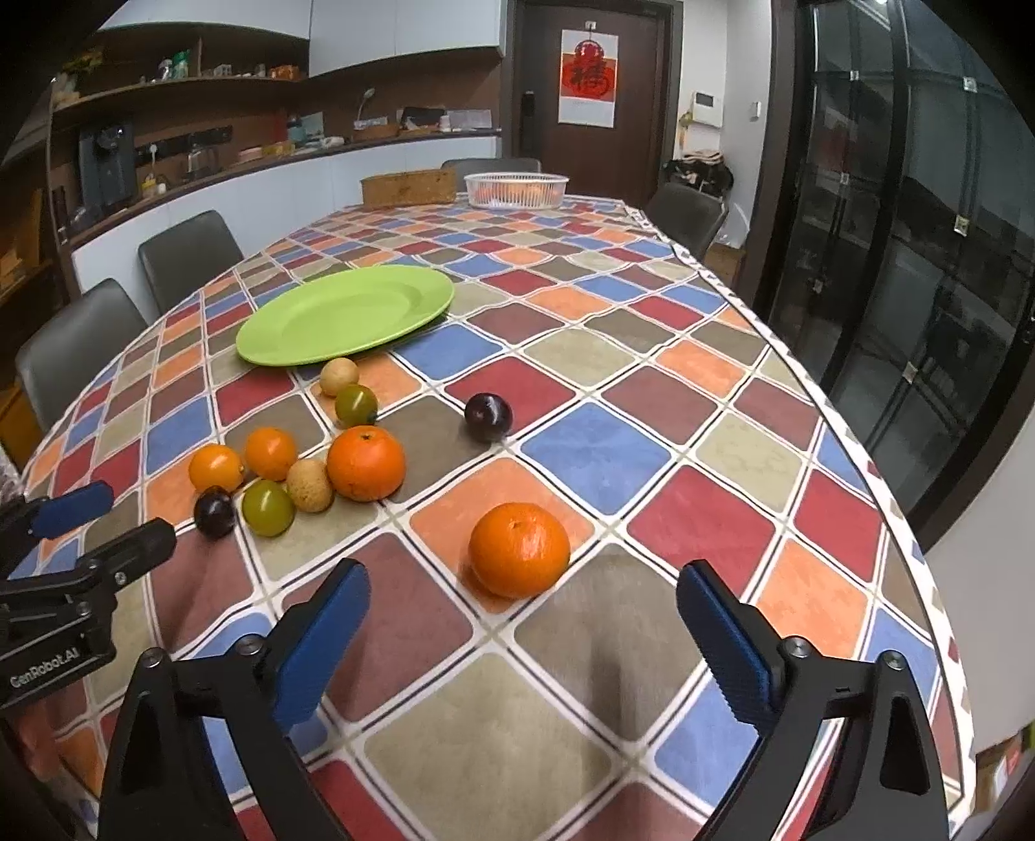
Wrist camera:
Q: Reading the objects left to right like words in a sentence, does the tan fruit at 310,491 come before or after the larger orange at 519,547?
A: Before
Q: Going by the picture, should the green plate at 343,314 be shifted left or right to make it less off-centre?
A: Right
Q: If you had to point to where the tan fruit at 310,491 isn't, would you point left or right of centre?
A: Right
